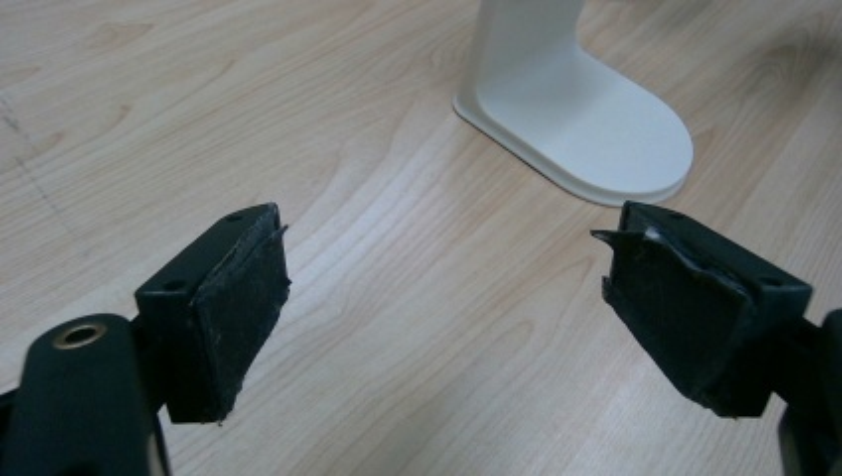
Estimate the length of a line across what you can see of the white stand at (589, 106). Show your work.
Physical size ≈ 13.9 cm
Endpoints: (477, 26), (686, 176)
Size in pixels = √((686 − 477)² + (176 − 26)²) = 257 px
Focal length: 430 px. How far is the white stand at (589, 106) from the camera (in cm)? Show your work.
Depth = focal length × physical size / size in pixels = 430 × 13.9 / 257 = 23.3 cm
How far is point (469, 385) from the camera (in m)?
0.169
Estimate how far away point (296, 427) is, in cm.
15.4
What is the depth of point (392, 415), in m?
0.159
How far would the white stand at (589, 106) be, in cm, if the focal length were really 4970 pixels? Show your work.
Depth = focal length × physical size / size in pixels = 4970 × 13.9 / 257 = 268.8 cm
